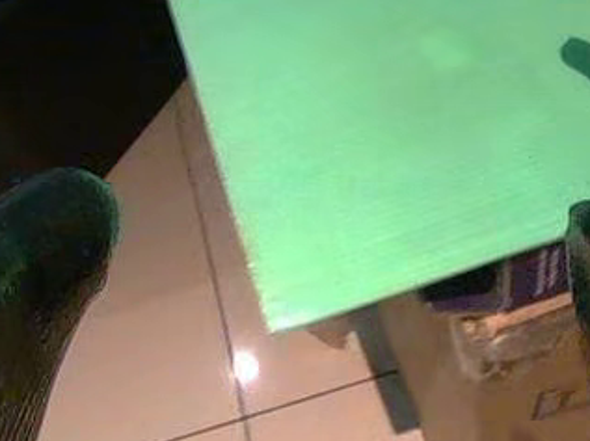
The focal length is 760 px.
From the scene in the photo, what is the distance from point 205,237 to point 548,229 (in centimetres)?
69.3

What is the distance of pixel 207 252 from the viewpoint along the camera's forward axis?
92.5 centimetres

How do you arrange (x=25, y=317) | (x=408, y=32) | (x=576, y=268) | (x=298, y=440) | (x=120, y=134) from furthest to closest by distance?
(x=120, y=134) > (x=298, y=440) > (x=408, y=32) > (x=576, y=268) > (x=25, y=317)

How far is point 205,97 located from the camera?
0.328 meters

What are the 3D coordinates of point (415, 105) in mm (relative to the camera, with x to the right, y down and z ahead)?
(49, -47, 308)

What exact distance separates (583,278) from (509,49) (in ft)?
0.783

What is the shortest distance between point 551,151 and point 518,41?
0.057m

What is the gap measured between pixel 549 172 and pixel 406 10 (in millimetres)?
103

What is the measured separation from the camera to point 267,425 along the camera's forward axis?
2.689ft

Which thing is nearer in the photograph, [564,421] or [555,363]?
[555,363]

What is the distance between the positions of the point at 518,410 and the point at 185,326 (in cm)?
54.4

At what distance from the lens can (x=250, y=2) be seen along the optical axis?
0.356 meters

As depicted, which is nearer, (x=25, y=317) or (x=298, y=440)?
(x=25, y=317)

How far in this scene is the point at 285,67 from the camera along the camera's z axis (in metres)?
0.330

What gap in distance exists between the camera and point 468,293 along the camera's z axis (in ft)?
0.976

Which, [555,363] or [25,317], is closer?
[25,317]

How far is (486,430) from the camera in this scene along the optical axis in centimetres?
41.8

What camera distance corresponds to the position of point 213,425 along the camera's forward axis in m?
0.828

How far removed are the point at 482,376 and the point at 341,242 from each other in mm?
114

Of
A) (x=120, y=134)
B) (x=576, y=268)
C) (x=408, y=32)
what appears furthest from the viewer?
(x=120, y=134)

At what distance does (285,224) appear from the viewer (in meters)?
0.289

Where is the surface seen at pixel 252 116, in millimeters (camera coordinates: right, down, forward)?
(-18, -44, 319)

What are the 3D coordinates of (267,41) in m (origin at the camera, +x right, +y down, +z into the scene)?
(-0.013, -0.082, 0.341)
